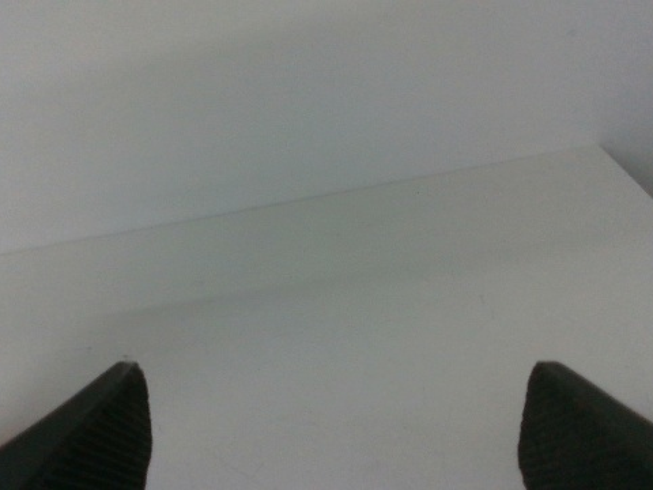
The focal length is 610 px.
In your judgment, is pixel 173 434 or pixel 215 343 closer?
pixel 173 434

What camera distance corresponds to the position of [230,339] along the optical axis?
44.9 centimetres

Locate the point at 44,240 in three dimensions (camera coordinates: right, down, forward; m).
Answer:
(-0.311, -0.005, 0.670)

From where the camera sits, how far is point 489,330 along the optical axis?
41.1cm

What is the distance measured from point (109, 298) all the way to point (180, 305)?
0.073 meters

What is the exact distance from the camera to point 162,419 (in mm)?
387

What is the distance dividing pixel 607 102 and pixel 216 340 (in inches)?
17.05

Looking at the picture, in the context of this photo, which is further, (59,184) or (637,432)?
(59,184)

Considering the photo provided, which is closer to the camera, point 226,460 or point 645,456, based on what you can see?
point 645,456

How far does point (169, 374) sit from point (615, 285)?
313 millimetres

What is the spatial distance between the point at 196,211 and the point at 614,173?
1.340 feet

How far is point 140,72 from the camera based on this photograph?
1.884 ft

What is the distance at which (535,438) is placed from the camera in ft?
0.376

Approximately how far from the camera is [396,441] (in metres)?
0.342

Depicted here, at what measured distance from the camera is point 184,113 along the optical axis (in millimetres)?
596

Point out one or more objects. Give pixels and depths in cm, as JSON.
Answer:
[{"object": "tabletop", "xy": [385, 313], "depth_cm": 44.4}]

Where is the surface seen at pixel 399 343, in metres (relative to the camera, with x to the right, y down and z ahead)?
(0.048, 0.066, 0.413)

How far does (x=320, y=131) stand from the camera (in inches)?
24.12
